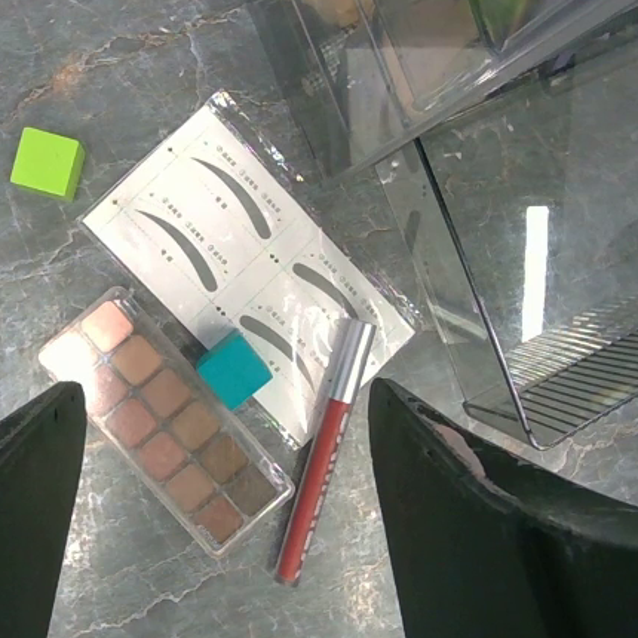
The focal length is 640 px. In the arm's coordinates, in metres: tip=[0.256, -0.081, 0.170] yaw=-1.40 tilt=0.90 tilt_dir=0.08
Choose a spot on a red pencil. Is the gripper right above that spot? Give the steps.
Red pencil: at (350, 350)
Where the gripper would land: (194, 361)
Gap right in the picture ≈ 0.077 m
Gap up in the picture ≈ 0.003 m
Picture right, in the arm's axes = (cos(yaw), sin(yaw)) = (cos(-1.40), sin(-1.40)) = (0.170, -0.985)
Picture up, in the arm's axes = (-sin(yaw), cos(yaw)) = (0.985, 0.170)
Move = gap right · picture right + gap up · picture up = 0.077 · (0.170, -0.985) + 0.003 · (0.985, 0.170) = (0.016, -0.075) m
Target = tip + move = (0.256, -0.081) + (0.016, -0.075) = (0.272, -0.156) m
Length of the move = √(0.016² + (-0.075)²) = 0.077 m
Lined up (within 0.02 m)? 0.077 ≥ 0.02, so no
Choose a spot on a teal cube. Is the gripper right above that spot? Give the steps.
Teal cube: at (233, 371)
Where the gripper would land: (194, 361)
Gap right in the picture ≈ 0.018 m
Gap up in the picture ≈ -0.004 m
Picture right, in the arm's axes = (cos(yaw), sin(yaw)) = (cos(-1.40), sin(-1.40)) = (0.170, -0.985)
Picture up, in the arm's axes = (-sin(yaw), cos(yaw)) = (0.985, 0.170)
Move = gap right · picture right + gap up · picture up = 0.018 · (0.170, -0.985) + (-0.004) · (0.985, 0.170) = (-0.001, -0.018) m
Target = tip + move = (0.256, -0.081) + (-0.001, -0.018) = (0.255, -0.099) m
Length of the move = √((-0.001)² + (-0.018)²) = 0.018 m
Lined up (within 0.02 m)? 0.018 < 0.02, so yes
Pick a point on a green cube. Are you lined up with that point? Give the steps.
Green cube: at (49, 153)
Where the gripper would land: (194, 361)
Gap right in the picture ≈ -0.061 m
Gap up in the picture ≈ 0.091 m
Picture right, in the arm's axes = (cos(yaw), sin(yaw)) = (cos(-1.40), sin(-1.40)) = (0.170, -0.985)
Picture up, in the arm's axes = (-sin(yaw), cos(yaw)) = (0.985, 0.170)
Move = gap right · picture right + gap up · picture up = -0.061 · (0.170, -0.985) + 0.091 · (0.985, 0.170) = (0.079, 0.076) m
Target = tip + move = (0.256, -0.081) + (0.079, 0.076) = (0.335, -0.005) m
Length of the move = √(0.079² + 0.076²) = 0.110 m
Lined up (within 0.02 m)? 0.110 ≥ 0.02, so no
